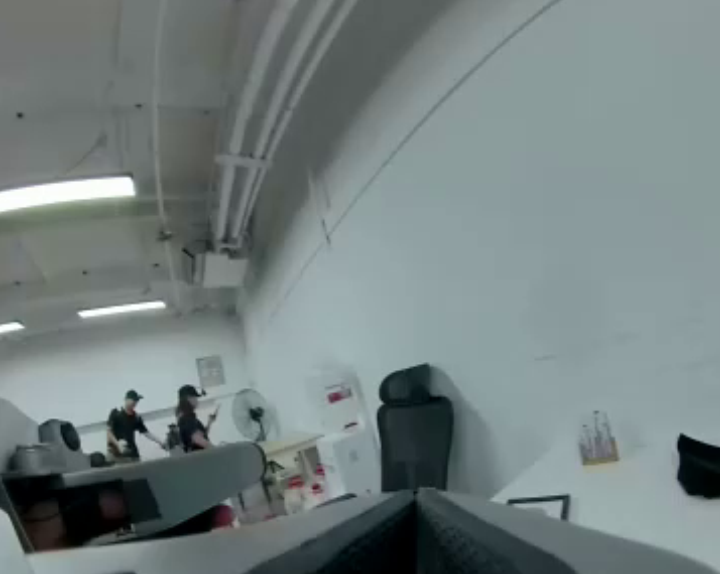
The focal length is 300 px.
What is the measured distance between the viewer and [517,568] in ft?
0.146

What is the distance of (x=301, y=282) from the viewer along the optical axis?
2.707m

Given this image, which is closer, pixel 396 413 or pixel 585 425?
pixel 585 425

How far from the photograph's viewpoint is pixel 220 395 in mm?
5284

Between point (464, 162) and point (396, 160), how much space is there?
45.0 cm

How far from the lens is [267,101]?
5.817 feet

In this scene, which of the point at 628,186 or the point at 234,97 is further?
the point at 234,97

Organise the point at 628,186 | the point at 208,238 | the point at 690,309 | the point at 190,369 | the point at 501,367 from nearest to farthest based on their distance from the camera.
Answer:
the point at 690,309
the point at 628,186
the point at 501,367
the point at 208,238
the point at 190,369

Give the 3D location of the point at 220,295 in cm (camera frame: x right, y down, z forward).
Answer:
(-246.7, 9.3, 534.9)

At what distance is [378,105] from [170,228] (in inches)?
118.98

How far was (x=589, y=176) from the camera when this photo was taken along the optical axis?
691 mm

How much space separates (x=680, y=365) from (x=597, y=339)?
0.234 m

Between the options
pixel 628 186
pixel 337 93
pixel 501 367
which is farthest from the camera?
pixel 337 93

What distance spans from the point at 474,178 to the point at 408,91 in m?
0.643

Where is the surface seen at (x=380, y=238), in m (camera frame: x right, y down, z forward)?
(0.102, -0.254, 1.609)

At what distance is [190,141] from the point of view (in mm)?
2769

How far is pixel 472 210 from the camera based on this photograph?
1.070m

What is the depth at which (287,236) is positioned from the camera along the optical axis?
293.8 centimetres

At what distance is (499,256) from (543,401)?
51.4 cm

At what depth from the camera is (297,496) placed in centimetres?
188.8

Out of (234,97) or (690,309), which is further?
(234,97)

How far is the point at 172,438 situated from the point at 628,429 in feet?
11.230

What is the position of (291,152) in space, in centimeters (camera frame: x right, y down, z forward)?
(-63.4, -122.2, 274.9)
